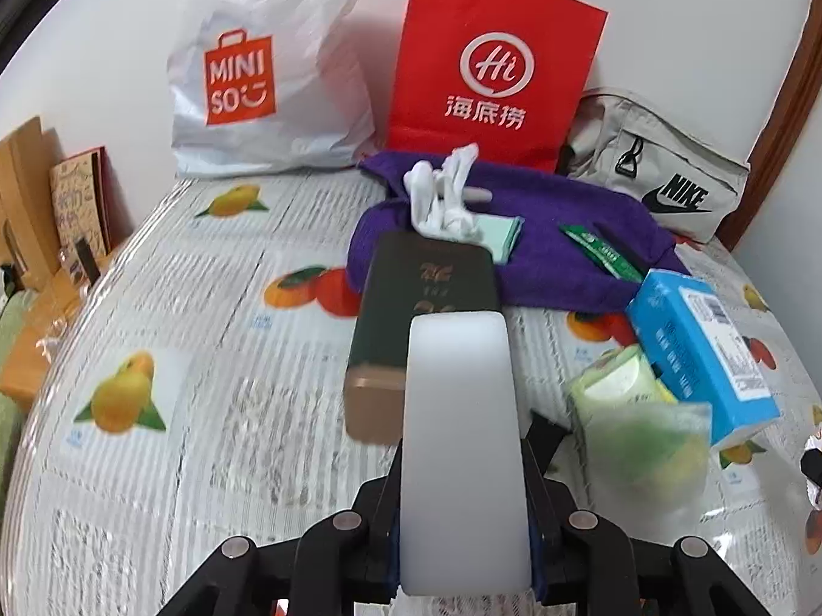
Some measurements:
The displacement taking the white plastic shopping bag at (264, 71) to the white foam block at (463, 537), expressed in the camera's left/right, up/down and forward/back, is 18.9 cm to the right, 31.3 cm down and 15.7 cm back.
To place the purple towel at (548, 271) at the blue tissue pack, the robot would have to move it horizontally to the right in the image.
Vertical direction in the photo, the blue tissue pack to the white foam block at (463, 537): down.
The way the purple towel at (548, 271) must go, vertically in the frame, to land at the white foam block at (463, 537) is down.
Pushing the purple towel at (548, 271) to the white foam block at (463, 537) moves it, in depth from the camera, closer
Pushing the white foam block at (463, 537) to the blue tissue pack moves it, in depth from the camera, farther
